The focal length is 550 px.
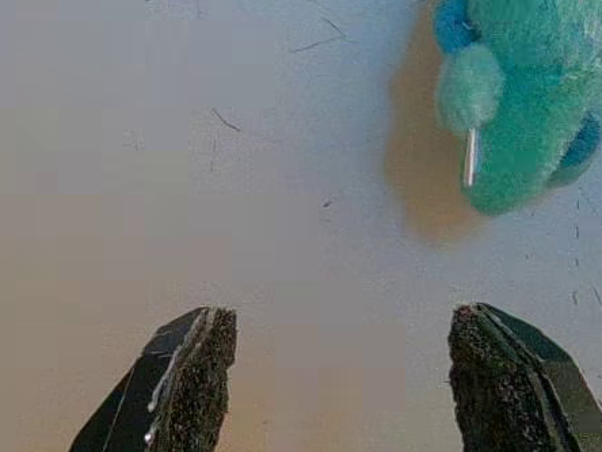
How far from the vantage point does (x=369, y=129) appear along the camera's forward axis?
17.8 centimetres

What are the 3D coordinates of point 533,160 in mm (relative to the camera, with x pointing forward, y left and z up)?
(139, -57, 16)

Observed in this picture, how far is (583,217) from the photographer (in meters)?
0.182

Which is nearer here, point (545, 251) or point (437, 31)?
point (437, 31)

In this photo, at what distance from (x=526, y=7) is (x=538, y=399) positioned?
95 mm

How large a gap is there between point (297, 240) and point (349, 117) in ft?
0.142

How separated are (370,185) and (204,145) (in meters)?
0.057

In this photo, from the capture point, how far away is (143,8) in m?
0.175

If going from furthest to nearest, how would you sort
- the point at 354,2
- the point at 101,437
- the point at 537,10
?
1. the point at 354,2
2. the point at 537,10
3. the point at 101,437

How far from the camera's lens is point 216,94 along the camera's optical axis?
0.182m

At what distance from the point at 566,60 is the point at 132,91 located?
0.128 meters

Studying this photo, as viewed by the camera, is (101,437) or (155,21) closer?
(101,437)

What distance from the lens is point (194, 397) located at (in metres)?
0.089

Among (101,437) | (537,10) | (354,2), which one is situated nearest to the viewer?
(101,437)

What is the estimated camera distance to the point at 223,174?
0.186 metres

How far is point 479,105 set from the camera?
137 mm

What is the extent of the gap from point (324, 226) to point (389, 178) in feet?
0.085

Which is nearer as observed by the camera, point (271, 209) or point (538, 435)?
point (538, 435)

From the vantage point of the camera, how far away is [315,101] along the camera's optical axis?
0.589ft

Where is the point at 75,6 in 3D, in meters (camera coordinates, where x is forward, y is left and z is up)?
(0.175, 0.071, 0.069)

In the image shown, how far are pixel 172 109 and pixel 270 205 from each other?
0.045 meters

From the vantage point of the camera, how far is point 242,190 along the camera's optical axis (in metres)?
0.186

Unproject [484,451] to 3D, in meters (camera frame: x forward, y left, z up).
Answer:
(0.091, -0.031, -0.037)
